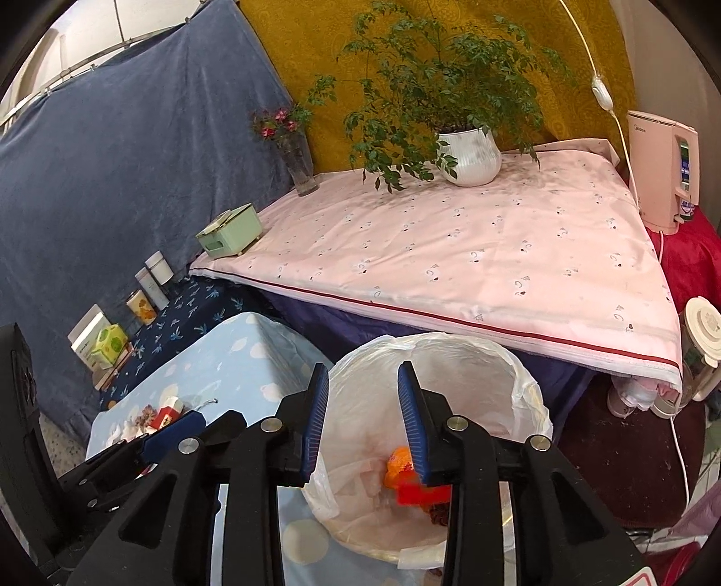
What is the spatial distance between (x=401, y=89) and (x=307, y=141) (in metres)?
0.75

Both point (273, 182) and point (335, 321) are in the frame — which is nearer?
point (335, 321)

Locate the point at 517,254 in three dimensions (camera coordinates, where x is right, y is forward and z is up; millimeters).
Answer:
(218, 345, 68)

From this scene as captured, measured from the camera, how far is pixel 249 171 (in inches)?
42.88

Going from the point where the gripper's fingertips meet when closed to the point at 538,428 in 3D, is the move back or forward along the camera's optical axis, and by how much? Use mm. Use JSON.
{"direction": "forward", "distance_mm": 59}

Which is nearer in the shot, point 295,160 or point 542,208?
point 542,208

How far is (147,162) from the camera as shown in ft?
2.46

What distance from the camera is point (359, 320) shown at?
2.504ft

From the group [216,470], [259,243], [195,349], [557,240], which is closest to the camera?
[216,470]

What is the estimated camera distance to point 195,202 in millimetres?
969

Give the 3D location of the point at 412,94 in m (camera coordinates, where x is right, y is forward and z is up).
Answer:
(0.102, 0.452, 0.429)

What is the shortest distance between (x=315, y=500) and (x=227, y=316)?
79.3 cm

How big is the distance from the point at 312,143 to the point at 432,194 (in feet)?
2.51

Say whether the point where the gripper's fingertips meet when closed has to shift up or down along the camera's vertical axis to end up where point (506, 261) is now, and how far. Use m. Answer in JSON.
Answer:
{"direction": "up", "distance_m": 0.093}

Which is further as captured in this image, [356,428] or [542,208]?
[542,208]

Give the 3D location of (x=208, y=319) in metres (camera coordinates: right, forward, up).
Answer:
(-0.502, 0.814, -0.053)

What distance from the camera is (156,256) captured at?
89.1 centimetres

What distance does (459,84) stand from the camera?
1.311ft

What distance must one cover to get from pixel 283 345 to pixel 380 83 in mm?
743

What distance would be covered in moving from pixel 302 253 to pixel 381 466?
0.45 m

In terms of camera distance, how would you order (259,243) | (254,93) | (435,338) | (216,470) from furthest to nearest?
(254,93) > (259,243) > (435,338) > (216,470)

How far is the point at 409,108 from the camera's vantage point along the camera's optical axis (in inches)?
20.70

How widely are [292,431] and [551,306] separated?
0.953ft

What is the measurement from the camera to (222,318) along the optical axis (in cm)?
85.8

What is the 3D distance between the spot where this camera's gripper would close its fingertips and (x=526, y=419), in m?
0.18

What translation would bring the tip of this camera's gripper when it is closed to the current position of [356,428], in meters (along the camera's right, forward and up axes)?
(-0.009, 0.214, -0.128)

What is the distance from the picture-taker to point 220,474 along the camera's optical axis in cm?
6.3
